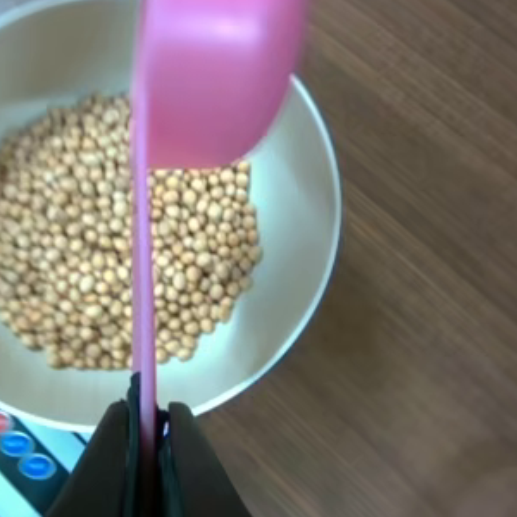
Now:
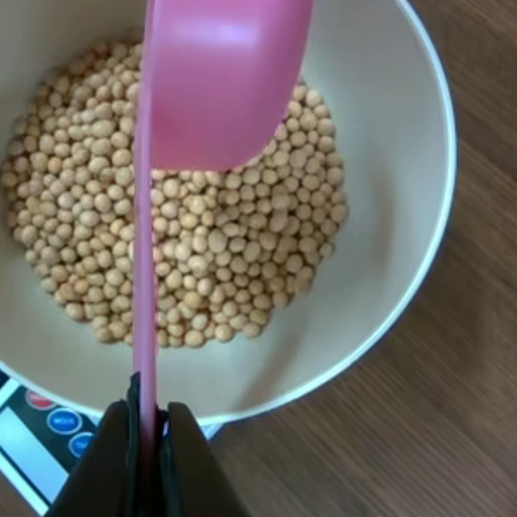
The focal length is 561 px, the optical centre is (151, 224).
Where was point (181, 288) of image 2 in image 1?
[122, 317]
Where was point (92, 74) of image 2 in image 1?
[50, 137]
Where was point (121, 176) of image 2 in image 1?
[71, 221]
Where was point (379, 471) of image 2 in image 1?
[297, 480]
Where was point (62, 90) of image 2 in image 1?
[26, 147]
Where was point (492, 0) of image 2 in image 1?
[382, 77]
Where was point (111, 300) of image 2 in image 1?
[61, 329]
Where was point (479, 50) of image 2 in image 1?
[373, 118]
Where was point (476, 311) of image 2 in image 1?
[374, 337]
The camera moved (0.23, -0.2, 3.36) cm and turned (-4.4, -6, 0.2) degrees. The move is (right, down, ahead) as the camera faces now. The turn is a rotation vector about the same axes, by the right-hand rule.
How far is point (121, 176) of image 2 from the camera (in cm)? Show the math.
Match in image 1: (71, 221)
Lens distortion: small
Corrected for the turn = (71, 221) rotated by (4.4, 6, -0.2) degrees = (130, 178)
Disparity in x = 130 - 121 = 9 px, too small to triangulate
Depth by eye ~ 20.7 cm
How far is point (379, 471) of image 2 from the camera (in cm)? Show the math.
Match in image 1: (297, 480)
Lens distortion: small
Corrected for the turn = (297, 480) rotated by (4.4, 6, -0.2) degrees = (357, 436)
Disparity in y = 436 - 471 = -35 px
Pixels from centre = 436 - 224 = 212 px
Depth = (focal length * move down - pixels from centre * move ahead) / disparity = (561 * (-0.2) - 212 * 3.36) / (-35) = (-112.2 - 712.32) / (-35) = -824.52 / (-35) = 23.6 cm
